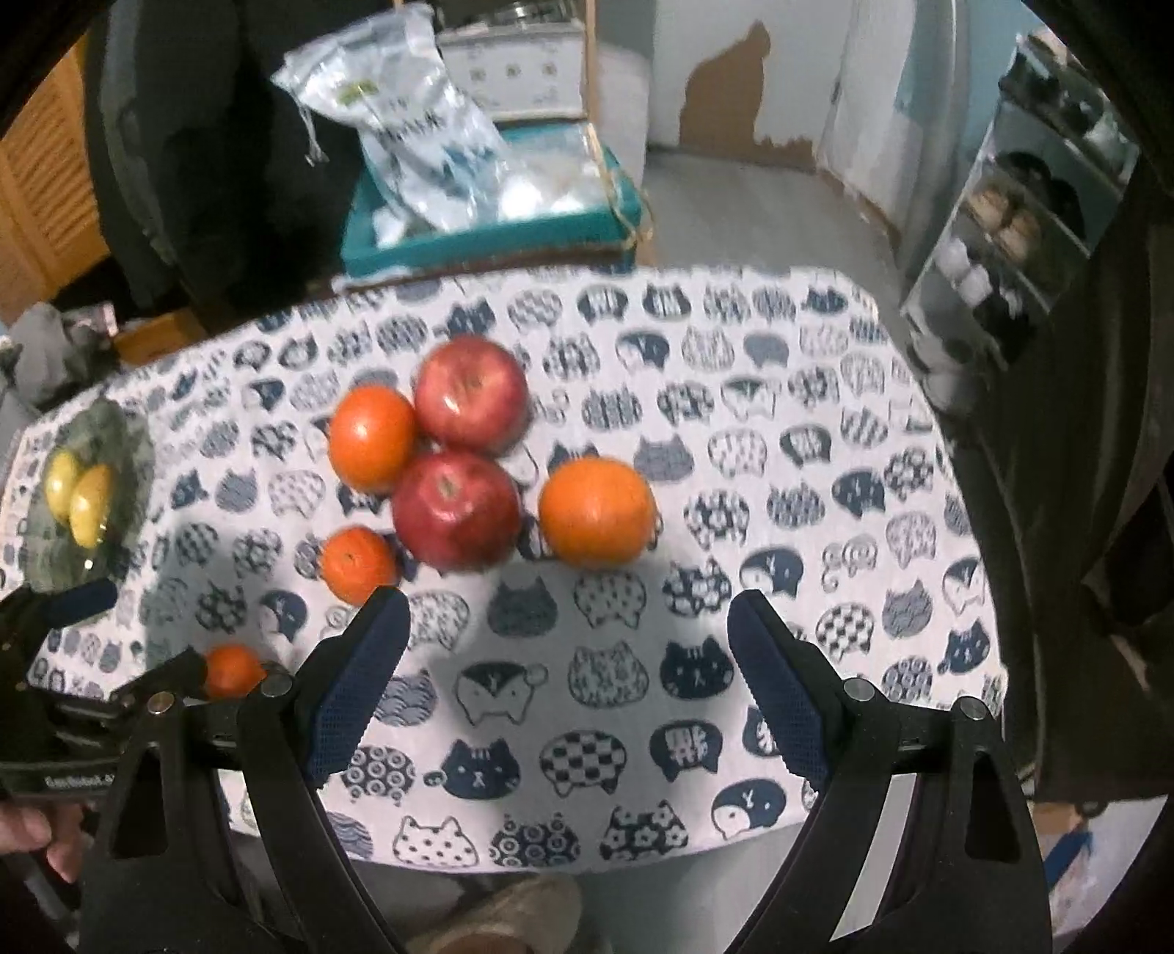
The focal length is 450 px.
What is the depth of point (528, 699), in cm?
21.4
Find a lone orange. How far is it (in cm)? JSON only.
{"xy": [232, 670], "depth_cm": 17.9}
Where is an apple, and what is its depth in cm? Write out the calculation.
Position in the image: (456, 511)
Opposite edges: (391, 512), (521, 506)
Size in pixels = √((521 - 391)² + (512 - 506)²) = 130 px
Actual size ≈ 6.9 cm
Depth = focal length × actual size / size in pixels = 450 × 6.9 / 130 = 23.9 cm
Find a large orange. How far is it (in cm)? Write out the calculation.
Position in the image: (599, 511)
Opposite edges: (538, 512), (657, 512)
Size in pixels = 657 - 538 = 119 px
Actual size ≈ 6.2 cm
Depth = focal length × actual size / size in pixels = 450 × 6.2 / 119 = 23.4 cm
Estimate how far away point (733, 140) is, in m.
1.232
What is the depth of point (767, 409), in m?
0.303
